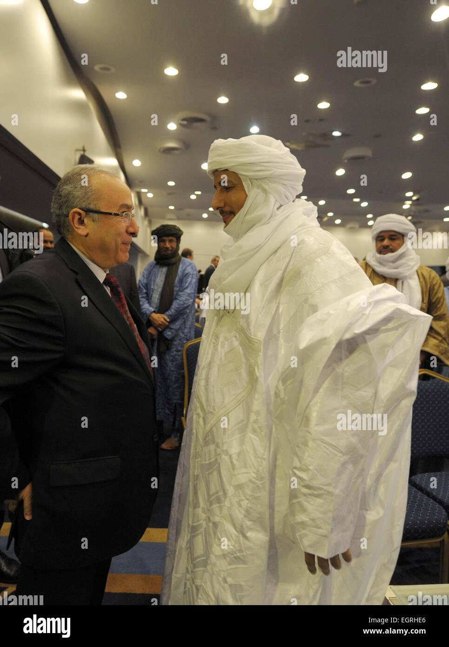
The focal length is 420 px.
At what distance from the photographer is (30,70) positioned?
3.87 meters

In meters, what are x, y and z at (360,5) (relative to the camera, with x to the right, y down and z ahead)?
(1.31, -3.05, 4.05)

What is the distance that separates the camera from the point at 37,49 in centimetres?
403

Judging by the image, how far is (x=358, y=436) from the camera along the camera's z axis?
0.97m

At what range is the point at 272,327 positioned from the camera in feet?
3.79

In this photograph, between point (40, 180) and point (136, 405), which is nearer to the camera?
point (136, 405)

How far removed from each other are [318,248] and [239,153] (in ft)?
1.26

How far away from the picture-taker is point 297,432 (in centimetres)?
106

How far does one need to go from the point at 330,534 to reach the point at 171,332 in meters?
2.68

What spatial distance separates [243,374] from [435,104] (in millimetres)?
6976

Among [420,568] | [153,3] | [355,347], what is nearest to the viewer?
[355,347]

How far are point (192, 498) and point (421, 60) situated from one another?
5914 millimetres

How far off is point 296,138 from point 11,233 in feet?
20.6

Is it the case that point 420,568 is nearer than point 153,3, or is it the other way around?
point 420,568

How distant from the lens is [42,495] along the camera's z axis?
1042 mm

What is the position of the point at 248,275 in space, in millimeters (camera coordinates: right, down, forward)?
(68, -136, 1202)

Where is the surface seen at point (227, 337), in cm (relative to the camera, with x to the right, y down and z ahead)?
(1, 4, 127)

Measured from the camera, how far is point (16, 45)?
3475 mm

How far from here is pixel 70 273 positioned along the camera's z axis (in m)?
1.11

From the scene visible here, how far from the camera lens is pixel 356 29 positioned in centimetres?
443

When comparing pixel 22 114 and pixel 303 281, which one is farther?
pixel 22 114

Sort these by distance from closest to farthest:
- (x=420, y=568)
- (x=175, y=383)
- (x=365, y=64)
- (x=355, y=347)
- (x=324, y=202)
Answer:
(x=355, y=347)
(x=420, y=568)
(x=175, y=383)
(x=365, y=64)
(x=324, y=202)

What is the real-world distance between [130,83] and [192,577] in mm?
6349
